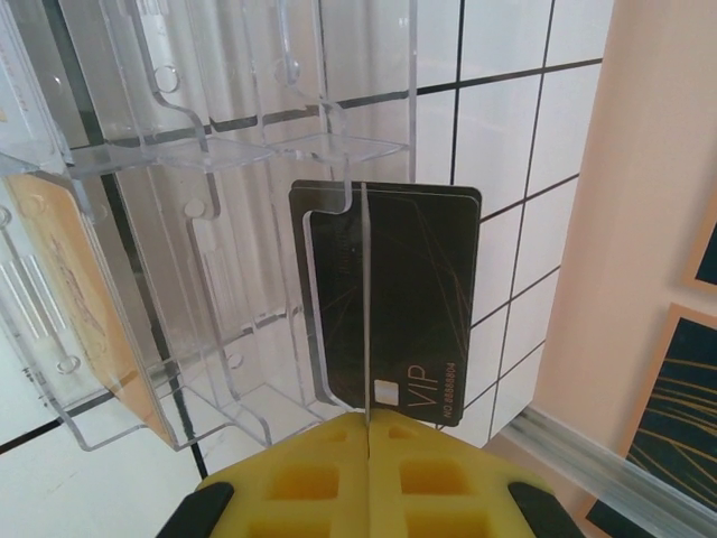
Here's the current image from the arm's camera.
The picture puts the point at 467,405 at a depth of 43.3cm.
From the viewpoint of this photo, the point at 93,466 is 19.2cm away.
As far as I can tell, the point at 478,122 is 29.0cm from the camera.
